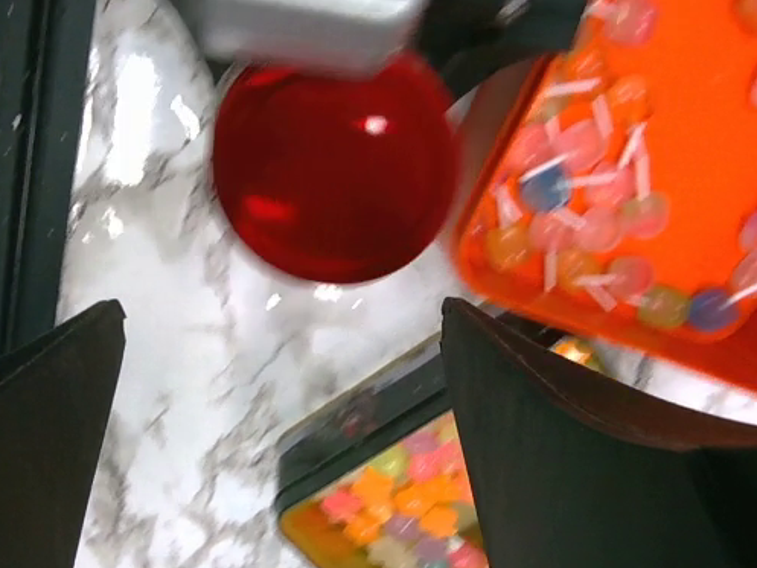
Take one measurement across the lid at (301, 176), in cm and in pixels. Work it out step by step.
Real span ~ 5.8 cm
Opposite edges: (214, 184), (452, 163)
Apparent span = sqrt((452 - 214)**2 + (184 - 163)**2) = 239 px
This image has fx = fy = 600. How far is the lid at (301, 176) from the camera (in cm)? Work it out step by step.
Depth = focal length * real span / apparent span = 600 * 5.8 / 239 = 14.6 cm
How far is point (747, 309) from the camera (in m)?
0.298
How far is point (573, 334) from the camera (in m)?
0.250
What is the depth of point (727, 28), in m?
0.256
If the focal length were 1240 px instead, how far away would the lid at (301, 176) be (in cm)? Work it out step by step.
Depth = focal length * real span / apparent span = 1240 * 5.8 / 239 = 30.1 cm
